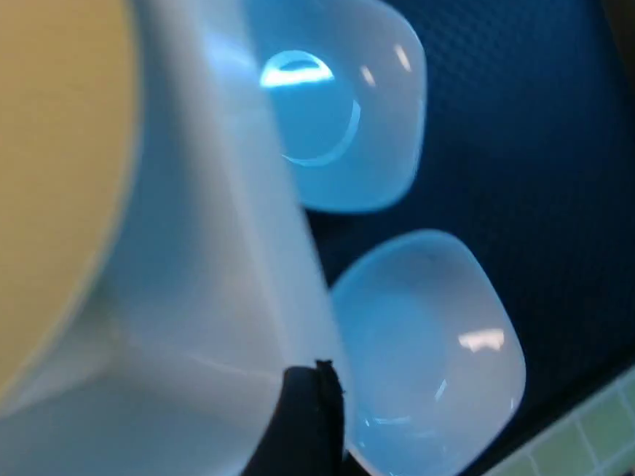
> Can you tell how far the point at (x=245, y=362) is from the camera? Measure in centimeters.
19.5
> Can you tell how far the point at (x=196, y=49) is from the camera? Measure in centimeters.
18.3
> Can you tell how far the point at (x=497, y=122) is from the camera? Measure in centimeters.
43.3
> Can you tell how far the point at (x=100, y=71) is from the camera? Measure in centimeters.
17.3
